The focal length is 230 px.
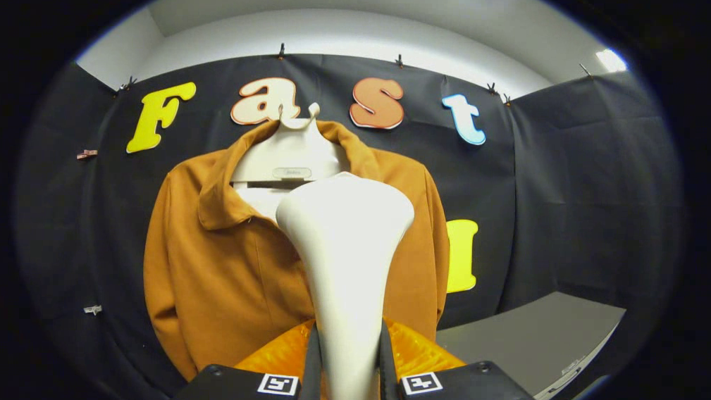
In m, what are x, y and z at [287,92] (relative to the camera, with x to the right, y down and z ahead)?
(-0.234, -0.443, 0.712)

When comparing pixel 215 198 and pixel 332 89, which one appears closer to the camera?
pixel 215 198

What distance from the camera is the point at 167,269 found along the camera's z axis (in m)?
0.209

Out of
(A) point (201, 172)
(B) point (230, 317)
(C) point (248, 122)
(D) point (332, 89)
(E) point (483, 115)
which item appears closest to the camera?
(B) point (230, 317)

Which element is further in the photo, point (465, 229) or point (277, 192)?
point (465, 229)

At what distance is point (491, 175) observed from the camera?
0.866m

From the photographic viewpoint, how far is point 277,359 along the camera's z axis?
76mm

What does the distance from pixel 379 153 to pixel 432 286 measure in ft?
0.726

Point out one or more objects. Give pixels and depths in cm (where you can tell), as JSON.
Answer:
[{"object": "white garment steamer", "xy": [346, 240], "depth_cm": 11.9}, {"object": "pale hanger", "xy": [289, 159]}, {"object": "brown jacket", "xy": [226, 268], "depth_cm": 22.8}, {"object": "grey tabletop", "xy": [529, 339]}]

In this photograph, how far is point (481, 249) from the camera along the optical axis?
0.815m

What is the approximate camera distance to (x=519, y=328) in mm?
318

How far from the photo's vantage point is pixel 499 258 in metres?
0.831

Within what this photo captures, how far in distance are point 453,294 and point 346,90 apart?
3.199 feet

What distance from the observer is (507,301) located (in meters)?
0.809

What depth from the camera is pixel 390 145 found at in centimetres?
78.1

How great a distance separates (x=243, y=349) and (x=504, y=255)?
40.27 inches

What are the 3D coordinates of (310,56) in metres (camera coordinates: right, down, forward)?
(-0.175, -0.675, 0.749)

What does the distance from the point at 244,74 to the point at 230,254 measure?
0.844 metres
